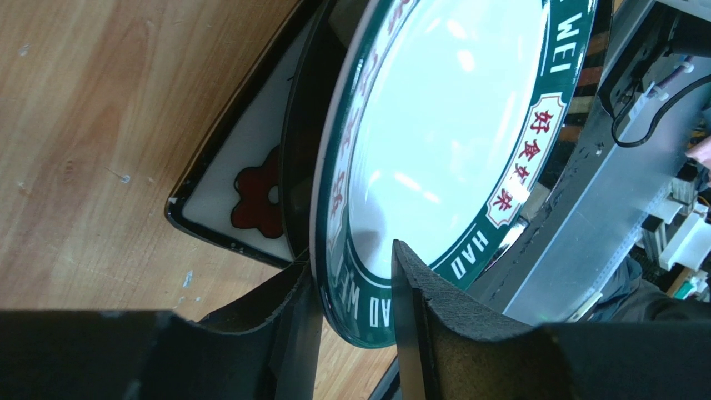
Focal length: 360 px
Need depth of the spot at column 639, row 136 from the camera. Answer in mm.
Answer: 437 mm.
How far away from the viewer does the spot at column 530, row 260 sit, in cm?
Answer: 39.5 cm.
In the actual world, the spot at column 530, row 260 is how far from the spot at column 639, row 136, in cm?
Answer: 21.5 cm.
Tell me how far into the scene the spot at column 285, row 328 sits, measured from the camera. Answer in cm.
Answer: 6.7 cm.
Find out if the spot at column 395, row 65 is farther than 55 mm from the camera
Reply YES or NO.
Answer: YES.
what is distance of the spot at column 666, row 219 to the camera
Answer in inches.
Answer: 28.6 in.
